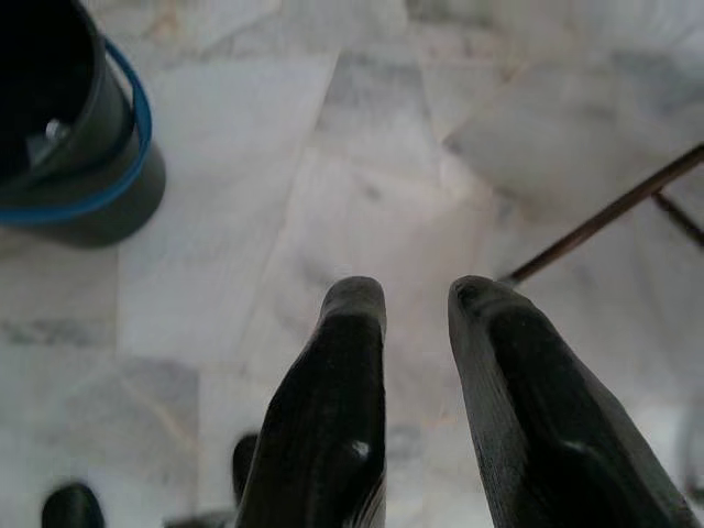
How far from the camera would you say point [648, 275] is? ~824 millimetres.
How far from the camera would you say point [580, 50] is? ~852 millimetres.
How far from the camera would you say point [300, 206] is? ~733 millimetres.
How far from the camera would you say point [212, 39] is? ~792 millimetres.
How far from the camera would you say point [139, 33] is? ~792 millimetres.
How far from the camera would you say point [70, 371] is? ~665 millimetres.
